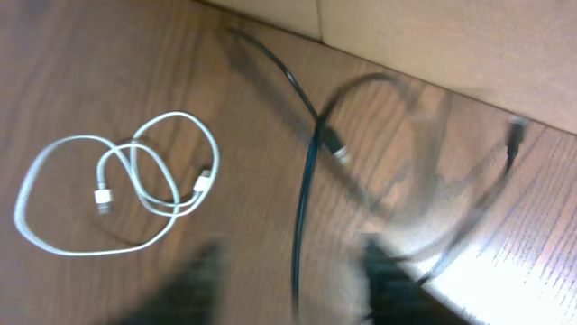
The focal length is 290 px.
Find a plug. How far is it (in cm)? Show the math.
Pixel: (103, 194)
Edges: (103, 189), (103, 213)
Span in the image = 213 − 189 = 24 px
True span ≈ 2.8 cm
Distance = focal length × true span / span in the image = 290 × 2.8 / 24 = 33.8 cm
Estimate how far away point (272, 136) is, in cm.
28.9
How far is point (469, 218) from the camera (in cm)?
25.8
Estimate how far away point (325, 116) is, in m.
0.278
